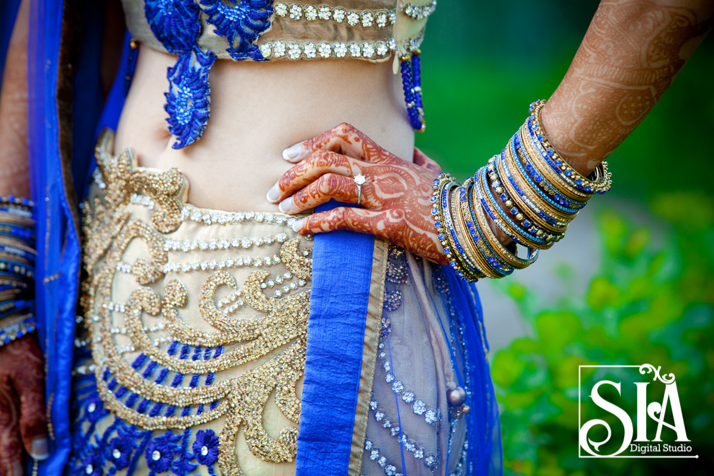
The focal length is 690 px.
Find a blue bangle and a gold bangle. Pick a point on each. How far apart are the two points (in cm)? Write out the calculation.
Blue bangle: pixel (482, 242), depth ≈ 45.7 cm
Gold bangle: pixel (476, 244), depth ≈ 45.8 cm
Gap across the image ≈ 0.4 cm
Depth gap = 45.8 - 45.7 = 0.1 cm
Total distance = √(gap across the image² + depth gap²) = √(0.4² + 0.1²) = 0.4 cm
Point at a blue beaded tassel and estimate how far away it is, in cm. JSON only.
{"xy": [413, 89], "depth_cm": 54.3}
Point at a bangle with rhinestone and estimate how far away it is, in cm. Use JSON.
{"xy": [442, 224], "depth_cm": 46.4}
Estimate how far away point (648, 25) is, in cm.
41.1
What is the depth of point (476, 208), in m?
0.459
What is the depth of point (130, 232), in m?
0.526
